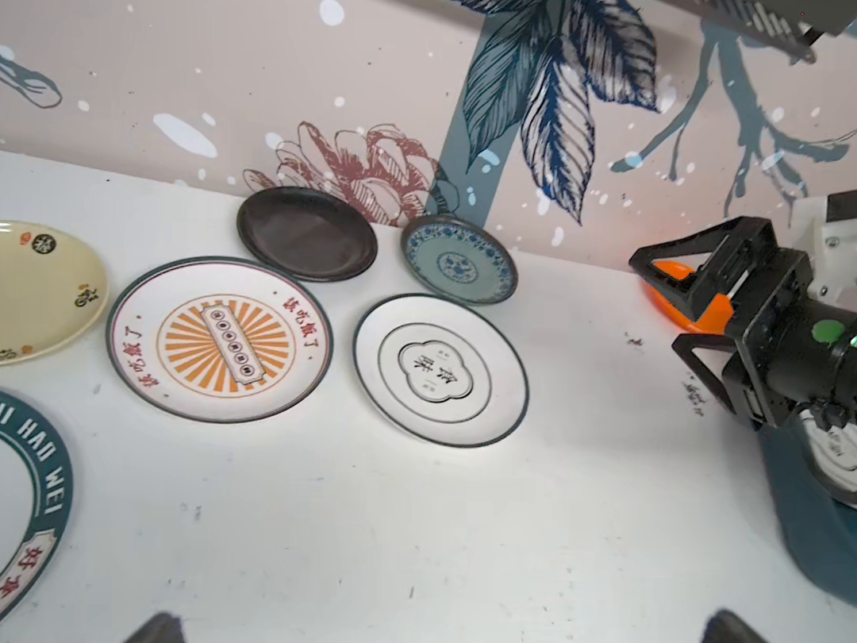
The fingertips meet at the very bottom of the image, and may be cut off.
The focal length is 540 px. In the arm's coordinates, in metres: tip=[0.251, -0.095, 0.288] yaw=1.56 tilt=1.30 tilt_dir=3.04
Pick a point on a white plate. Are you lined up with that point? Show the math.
White plate: at (439, 367)
Spot straight below the gripper: below the picture
Gap right in the picture: about 0.100 m
Gap up in the picture: about 0.337 m
Picture right, in the arm's axes = (cos(yaw), sin(yaw)) = (cos(1.56), sin(1.56)) = (0.011, 1.000)
Picture up, in the arm's axes = (-sin(yaw), cos(yaw)) = (-1.000, 0.011)
Move = gap right * picture right + gap up * picture up = 0.100 * (0.011, 1.000) + 0.337 * (-1.000, 0.011) = (-0.336, 0.104) m
New position = tip + move = (0.251, -0.095) + (-0.336, 0.104) = (-0.085, 0.009) m
Distance to move = sqrt((-0.336)^2 + 0.104^2) = 0.352 m
Lined up (within 0.02 m)? 0.352 >= 0.02, so no
